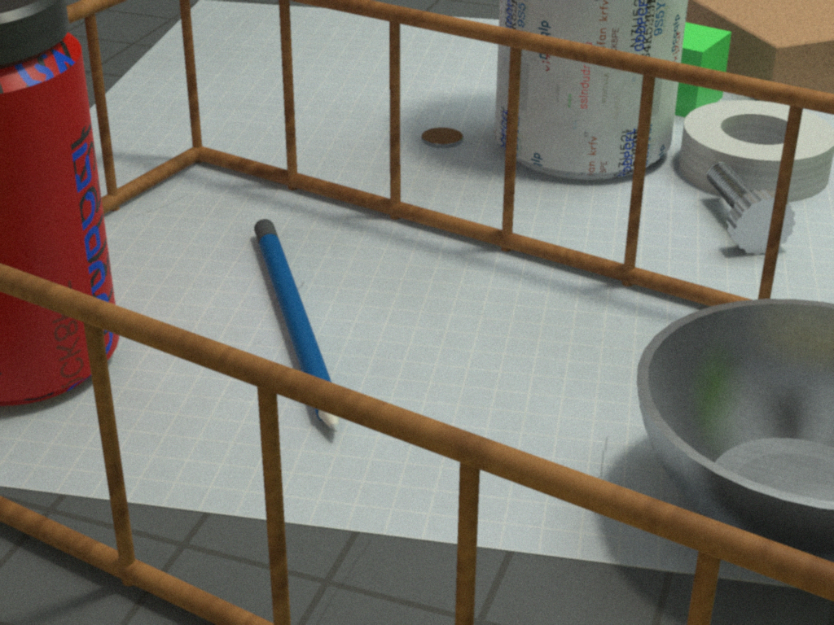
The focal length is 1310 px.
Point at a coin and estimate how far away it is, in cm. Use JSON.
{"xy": [442, 137], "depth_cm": 58.1}
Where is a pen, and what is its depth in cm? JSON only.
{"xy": [292, 309], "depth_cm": 44.6}
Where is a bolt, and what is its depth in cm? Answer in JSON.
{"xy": [748, 210], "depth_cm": 48.5}
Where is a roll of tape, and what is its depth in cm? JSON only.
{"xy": [752, 159], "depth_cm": 52.5}
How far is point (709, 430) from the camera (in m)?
0.386
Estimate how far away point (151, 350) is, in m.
0.438
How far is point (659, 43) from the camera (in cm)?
52.1
